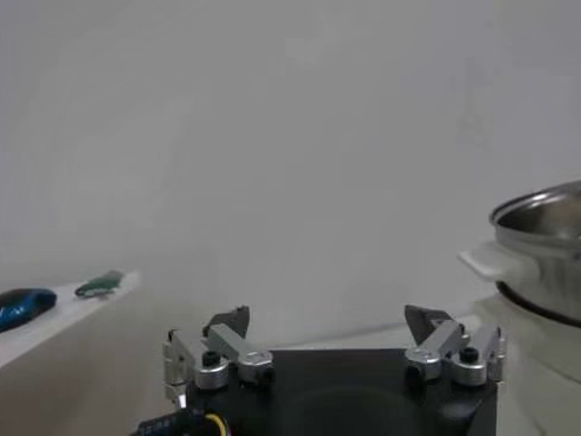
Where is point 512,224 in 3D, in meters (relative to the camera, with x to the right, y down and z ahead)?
(0.250, 0.007, 0.425)

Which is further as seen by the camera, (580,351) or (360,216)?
(360,216)

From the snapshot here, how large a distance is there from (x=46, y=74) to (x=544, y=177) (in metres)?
0.851

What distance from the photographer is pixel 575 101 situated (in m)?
0.598

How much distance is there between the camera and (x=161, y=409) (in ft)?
2.600

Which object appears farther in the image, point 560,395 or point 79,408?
point 79,408

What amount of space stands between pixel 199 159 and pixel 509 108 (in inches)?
20.47

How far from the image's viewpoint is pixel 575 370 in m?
0.306

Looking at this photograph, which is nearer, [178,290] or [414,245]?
[414,245]

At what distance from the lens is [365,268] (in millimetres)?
686

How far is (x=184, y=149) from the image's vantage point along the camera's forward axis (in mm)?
673

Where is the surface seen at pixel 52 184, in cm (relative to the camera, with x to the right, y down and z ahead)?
(-42.2, -6.0, 70.6)

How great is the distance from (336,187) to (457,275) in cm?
26.4

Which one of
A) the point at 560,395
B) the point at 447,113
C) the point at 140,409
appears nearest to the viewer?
the point at 560,395

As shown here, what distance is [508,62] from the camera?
599 millimetres

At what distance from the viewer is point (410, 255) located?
67.4 cm

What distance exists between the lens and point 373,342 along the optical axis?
25.74 inches

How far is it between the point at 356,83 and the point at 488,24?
221 mm

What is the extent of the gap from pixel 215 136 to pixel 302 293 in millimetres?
313

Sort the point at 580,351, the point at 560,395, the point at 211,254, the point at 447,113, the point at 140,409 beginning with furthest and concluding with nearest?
the point at 140,409 > the point at 211,254 > the point at 447,113 > the point at 560,395 > the point at 580,351

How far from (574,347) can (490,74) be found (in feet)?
1.518

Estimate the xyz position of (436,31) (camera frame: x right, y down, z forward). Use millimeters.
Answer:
(229, -293, 601)

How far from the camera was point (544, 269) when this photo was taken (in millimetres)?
308
